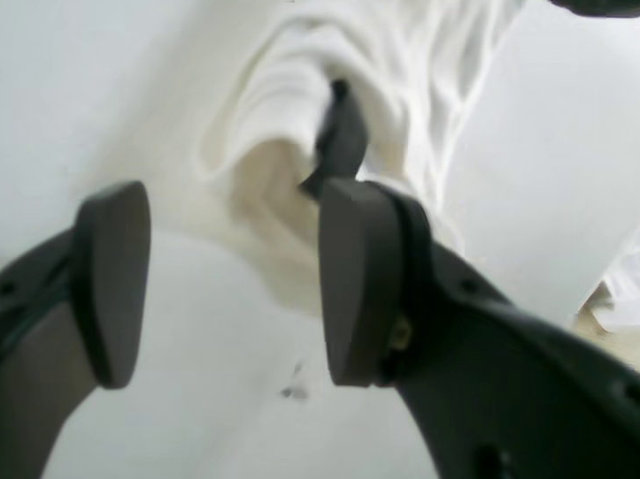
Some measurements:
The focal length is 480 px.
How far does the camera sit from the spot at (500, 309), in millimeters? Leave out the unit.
78
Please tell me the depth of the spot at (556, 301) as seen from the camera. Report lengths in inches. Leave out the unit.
12.5
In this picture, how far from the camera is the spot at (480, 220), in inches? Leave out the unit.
11.9
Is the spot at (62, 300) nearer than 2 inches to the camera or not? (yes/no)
No
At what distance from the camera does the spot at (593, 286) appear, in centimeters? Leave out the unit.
33.2
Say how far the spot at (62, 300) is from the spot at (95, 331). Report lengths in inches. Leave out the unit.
0.4
